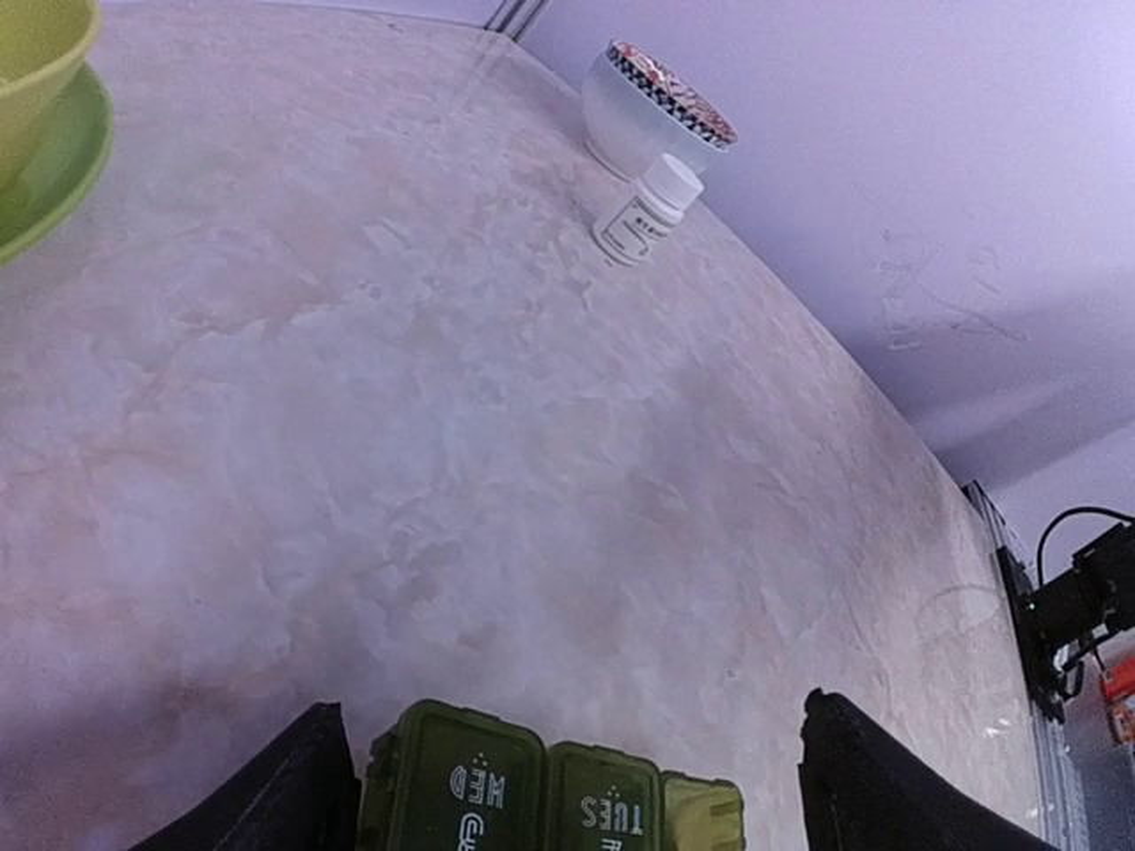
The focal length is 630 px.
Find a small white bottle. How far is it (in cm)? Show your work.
Position in the image: (667, 190)
Opposite edges: (629, 193), (669, 231)
Span in the image = √((669 - 629)² + (231 - 193)²) = 55 px
Real span ≈ 2.9 cm
Distance from the camera = focal length · real span / span in the image = 630 · 2.9 / 55 = 33.2 cm
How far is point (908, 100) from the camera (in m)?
0.49
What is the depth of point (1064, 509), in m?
0.59
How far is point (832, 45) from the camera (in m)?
0.49
